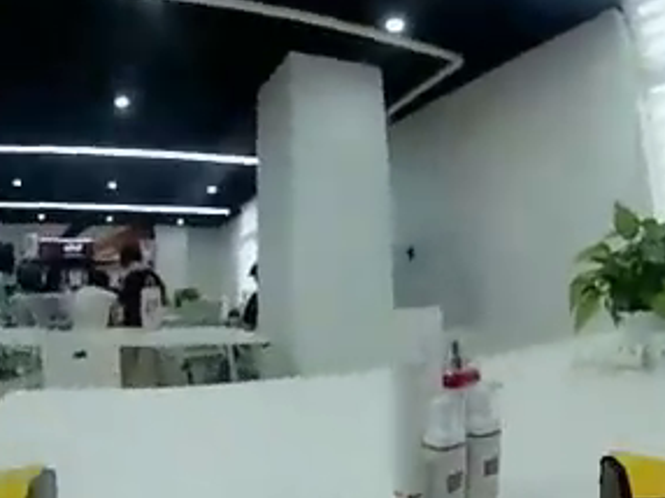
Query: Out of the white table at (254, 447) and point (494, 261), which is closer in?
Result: white table at (254, 447)
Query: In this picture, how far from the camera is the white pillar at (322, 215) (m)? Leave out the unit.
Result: 3.10
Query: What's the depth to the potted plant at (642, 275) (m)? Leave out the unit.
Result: 0.96
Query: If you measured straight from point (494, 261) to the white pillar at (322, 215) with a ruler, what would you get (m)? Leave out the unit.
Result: 1.22
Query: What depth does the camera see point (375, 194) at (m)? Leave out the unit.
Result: 3.27
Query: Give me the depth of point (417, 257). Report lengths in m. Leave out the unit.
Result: 3.97
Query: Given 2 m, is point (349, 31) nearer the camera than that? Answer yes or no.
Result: No
